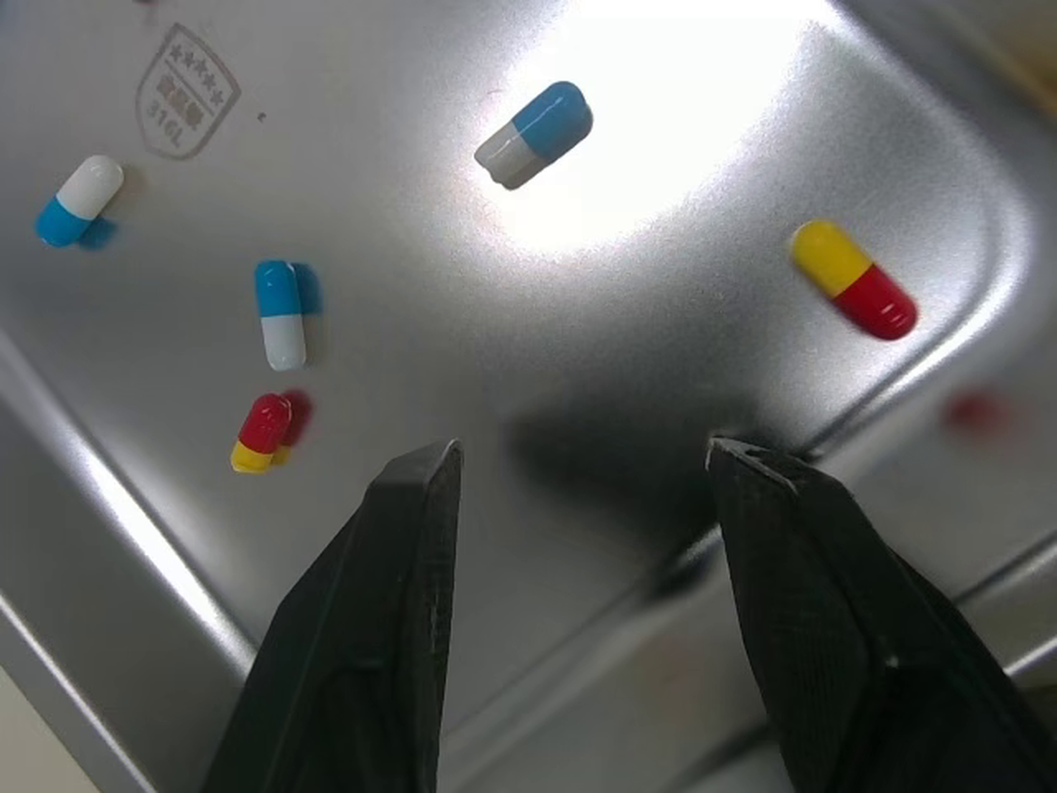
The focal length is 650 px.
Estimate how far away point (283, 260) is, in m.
0.120
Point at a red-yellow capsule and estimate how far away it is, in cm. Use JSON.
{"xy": [853, 280], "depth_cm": 9.1}
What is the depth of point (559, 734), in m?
0.118
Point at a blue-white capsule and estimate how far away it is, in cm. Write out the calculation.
Position in the image: (534, 134)
Edge pixels: (490, 175), (584, 97)
Size in pixels = sqrt((584 - 490)^2 + (175 - 97)^2) = 122 px
Physical size: about 1.9 cm
Distance = focal length * physical size / size in pixels = 650 * 1.9 / 122 = 10.1 cm
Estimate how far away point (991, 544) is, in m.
0.088
